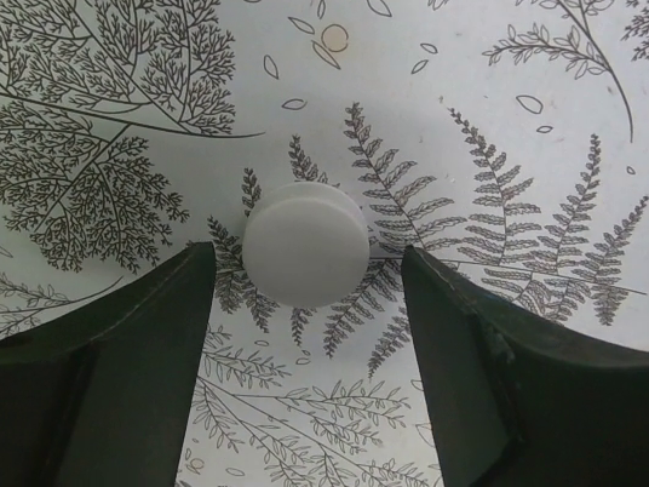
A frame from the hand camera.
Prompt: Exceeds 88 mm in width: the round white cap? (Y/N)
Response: N

